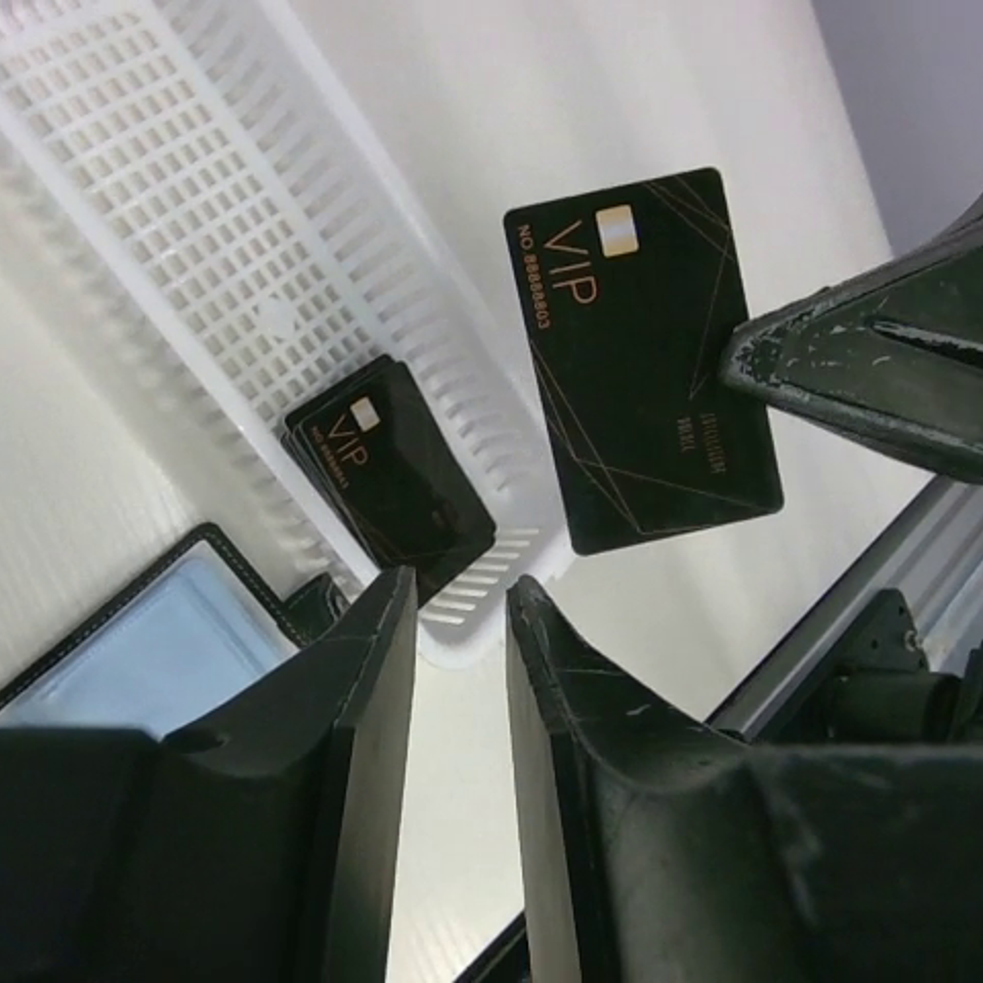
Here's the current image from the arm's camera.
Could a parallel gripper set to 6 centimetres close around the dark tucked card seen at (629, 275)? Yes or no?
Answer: Yes.
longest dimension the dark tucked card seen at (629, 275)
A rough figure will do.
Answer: 8 centimetres.
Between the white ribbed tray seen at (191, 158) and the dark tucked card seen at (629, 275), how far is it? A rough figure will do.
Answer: 18 centimetres.
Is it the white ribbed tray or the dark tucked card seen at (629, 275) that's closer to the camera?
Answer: The dark tucked card.
